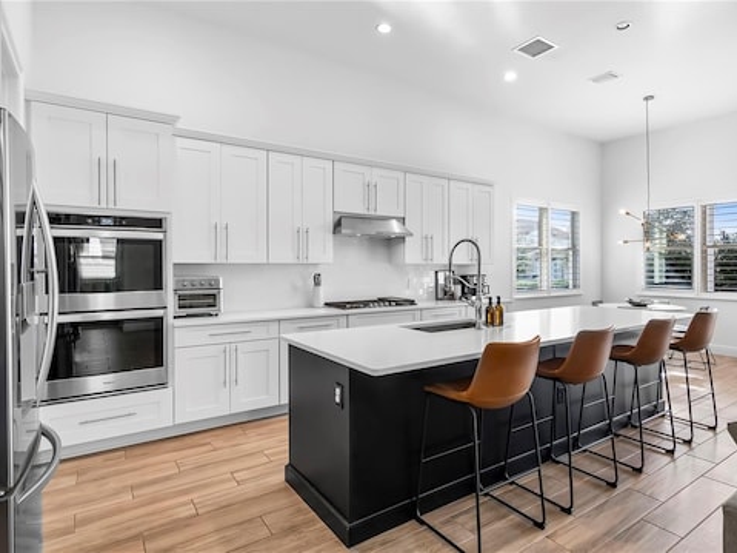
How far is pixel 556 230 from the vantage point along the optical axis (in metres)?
7.29

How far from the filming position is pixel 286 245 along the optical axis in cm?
444

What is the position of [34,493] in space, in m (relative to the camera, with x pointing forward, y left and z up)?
(1.63, 1.09, -0.71)

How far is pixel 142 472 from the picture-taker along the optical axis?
10.2 ft

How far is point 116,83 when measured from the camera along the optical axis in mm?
4018

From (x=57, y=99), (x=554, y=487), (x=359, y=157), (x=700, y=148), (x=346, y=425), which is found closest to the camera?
(x=346, y=425)

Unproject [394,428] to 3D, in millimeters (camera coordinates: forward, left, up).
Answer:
(2347, -137, -767)

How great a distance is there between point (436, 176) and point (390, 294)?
148cm

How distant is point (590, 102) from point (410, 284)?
339 cm

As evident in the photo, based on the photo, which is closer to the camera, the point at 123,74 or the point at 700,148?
the point at 123,74

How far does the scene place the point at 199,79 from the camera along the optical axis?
4.38 m

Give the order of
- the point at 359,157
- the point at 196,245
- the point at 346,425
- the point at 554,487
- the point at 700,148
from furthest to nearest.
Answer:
the point at 700,148
the point at 359,157
the point at 196,245
the point at 554,487
the point at 346,425

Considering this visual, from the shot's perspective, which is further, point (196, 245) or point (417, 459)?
point (196, 245)

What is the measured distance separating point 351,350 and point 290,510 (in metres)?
0.96

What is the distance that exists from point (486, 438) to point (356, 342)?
0.97m

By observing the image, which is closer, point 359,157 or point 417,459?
point 417,459

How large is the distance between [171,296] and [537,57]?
4.14m

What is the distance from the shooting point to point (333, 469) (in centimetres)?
236

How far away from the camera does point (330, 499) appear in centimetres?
240

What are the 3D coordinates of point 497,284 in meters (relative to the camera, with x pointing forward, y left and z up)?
(6.43, -1.83, -0.11)

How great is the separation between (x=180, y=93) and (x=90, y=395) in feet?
8.59

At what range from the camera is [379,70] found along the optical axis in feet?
17.1

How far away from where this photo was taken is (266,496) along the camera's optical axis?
2.70m
